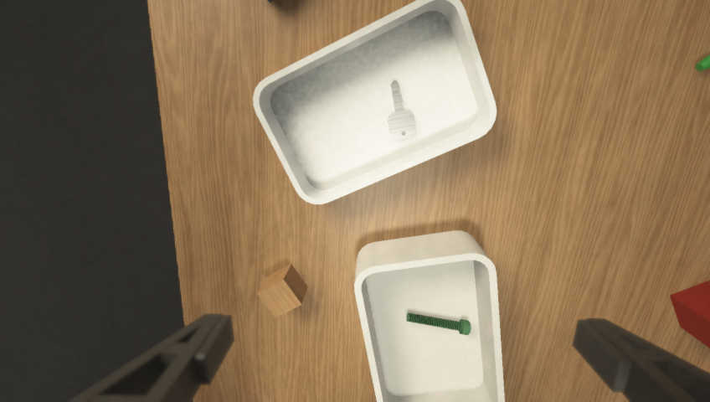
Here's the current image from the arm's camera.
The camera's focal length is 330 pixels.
Input: Is the gap between the fingertips and the tray at (355, 100) smaller than 0.2 metres? Answer in JSON.
Output: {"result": false}
Input: The bolt on the left side of the tool? Answer in JSON.
Output: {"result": false}
Input: what's the side-to-side gap from the fingers to the cube at (283, 291)
[metres] Answer in JSON. Use signs: + is right.
Output: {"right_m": -0.090}
Input: What left-right and up-down translation of the end effector aligns it with the spot at (361, 381), leaving depth alone? [metres] Answer in JSON. Positive means right and up.
Output: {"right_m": -0.011, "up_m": -0.267}
Input: For the hand to aim right at the key, up or down according to its camera? Answer in JSON.
Output: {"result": "up"}
